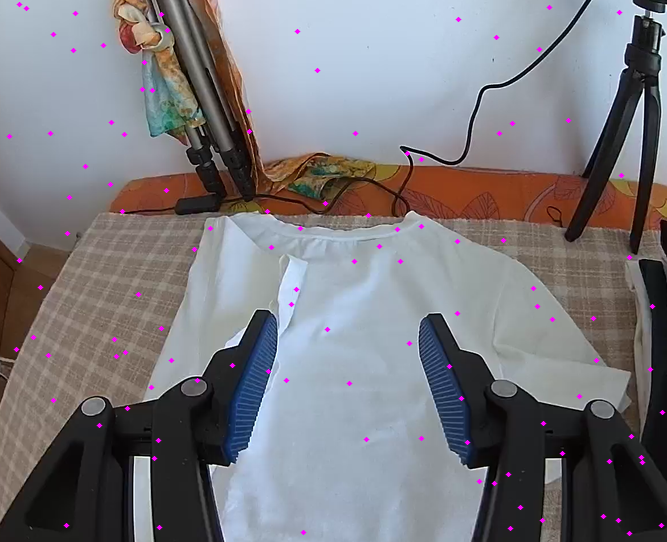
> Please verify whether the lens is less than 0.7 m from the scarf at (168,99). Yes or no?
Yes
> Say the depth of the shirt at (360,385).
Roughly 0.23 m
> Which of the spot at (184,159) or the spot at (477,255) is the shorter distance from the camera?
The spot at (477,255)
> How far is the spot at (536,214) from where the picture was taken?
Roughly 0.29 m
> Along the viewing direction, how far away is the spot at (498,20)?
Roughly 0.20 m
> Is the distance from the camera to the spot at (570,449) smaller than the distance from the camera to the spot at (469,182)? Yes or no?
Yes
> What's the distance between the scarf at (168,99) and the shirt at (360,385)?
Roughly 0.31 m
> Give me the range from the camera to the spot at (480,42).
Roughly 0.23 m
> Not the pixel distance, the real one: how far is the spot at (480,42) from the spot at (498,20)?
Roughly 0.03 m
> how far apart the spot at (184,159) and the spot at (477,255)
Roughly 0.40 m
